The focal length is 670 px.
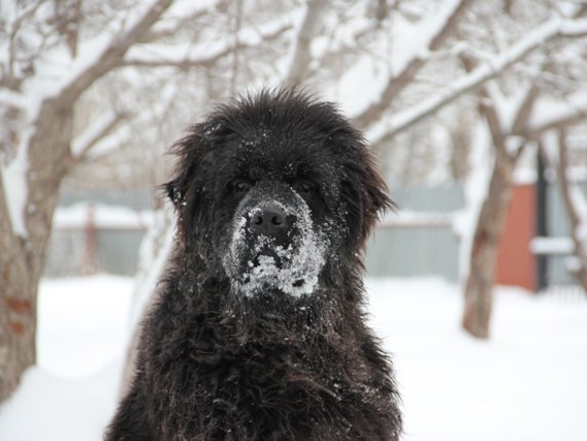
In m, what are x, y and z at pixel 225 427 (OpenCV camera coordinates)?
(-0.29, 0.88, 2.86)

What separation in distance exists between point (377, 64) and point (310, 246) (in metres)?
3.64

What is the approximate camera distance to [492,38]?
25.1ft

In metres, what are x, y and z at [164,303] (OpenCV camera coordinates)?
(-0.63, 0.40, 3.29)

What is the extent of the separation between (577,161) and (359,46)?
47.7ft

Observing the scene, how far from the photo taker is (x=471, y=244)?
33.8 feet

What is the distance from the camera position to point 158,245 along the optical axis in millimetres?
5973

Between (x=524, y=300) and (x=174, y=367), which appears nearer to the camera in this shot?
(x=174, y=367)

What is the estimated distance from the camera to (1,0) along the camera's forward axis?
5.06 m

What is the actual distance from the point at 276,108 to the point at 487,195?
731 cm

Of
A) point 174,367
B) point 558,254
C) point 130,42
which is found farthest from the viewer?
point 558,254

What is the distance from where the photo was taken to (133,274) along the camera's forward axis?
70.0ft

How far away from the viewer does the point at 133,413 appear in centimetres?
327

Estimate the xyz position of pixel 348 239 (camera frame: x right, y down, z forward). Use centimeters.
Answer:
(28, 9, 338)

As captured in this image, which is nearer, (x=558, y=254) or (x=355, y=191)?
(x=355, y=191)

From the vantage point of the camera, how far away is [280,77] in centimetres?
537

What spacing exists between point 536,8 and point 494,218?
10.4ft

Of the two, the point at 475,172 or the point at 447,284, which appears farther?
the point at 447,284

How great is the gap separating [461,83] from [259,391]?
4.15m

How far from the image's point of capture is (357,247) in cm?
341

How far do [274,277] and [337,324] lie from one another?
435 mm

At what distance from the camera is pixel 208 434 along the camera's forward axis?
2852 millimetres

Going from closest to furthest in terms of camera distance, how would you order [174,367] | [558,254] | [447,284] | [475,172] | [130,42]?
[174,367]
[130,42]
[475,172]
[558,254]
[447,284]
